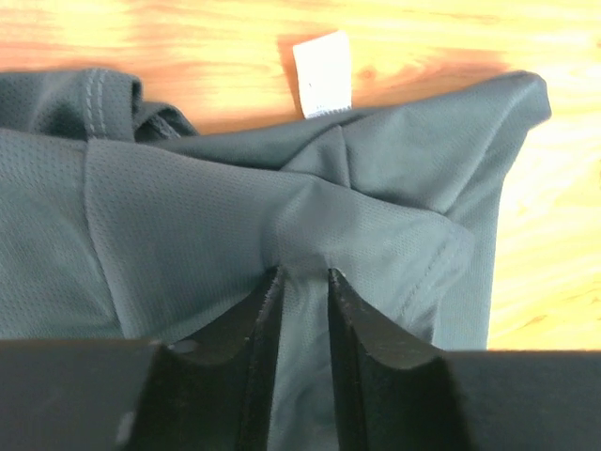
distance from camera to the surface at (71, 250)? Somewhere near 11.3 cm.
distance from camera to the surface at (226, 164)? Somewhere near 12.8 cm.
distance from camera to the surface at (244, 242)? Somewhere near 13.5 cm.
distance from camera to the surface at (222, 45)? Somewhere near 11.7 cm.
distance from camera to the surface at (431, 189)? Somewhere near 16.1 cm.
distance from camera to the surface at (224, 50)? Somewhere near 11.8 cm.
